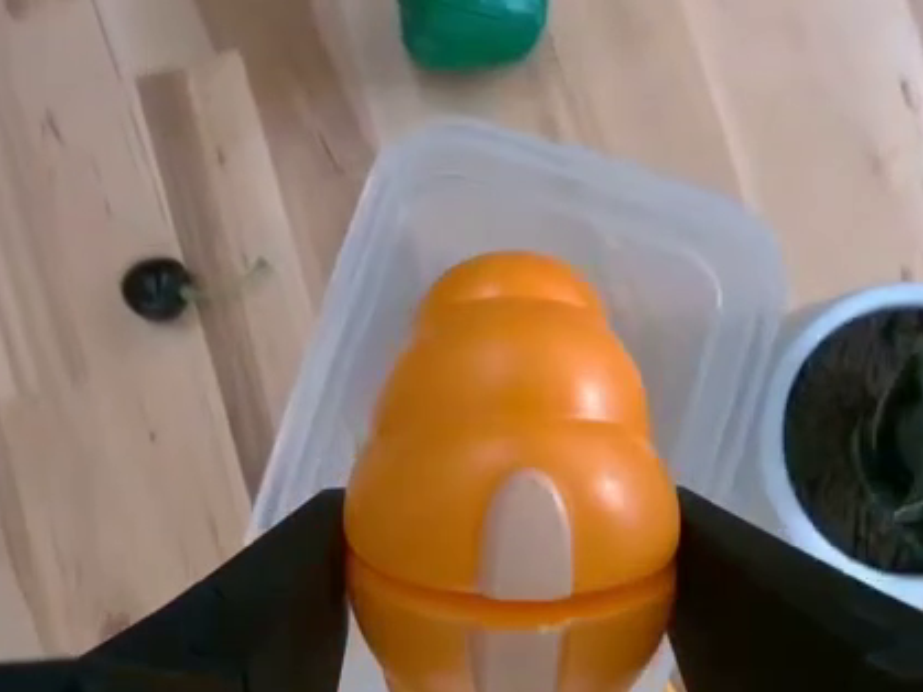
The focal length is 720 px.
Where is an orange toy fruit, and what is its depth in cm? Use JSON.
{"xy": [509, 492], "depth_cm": 7.9}
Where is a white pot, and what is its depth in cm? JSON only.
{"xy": [769, 505], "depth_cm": 21.3}
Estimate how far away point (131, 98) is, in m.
0.283
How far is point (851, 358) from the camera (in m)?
0.212
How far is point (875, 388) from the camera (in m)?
0.209
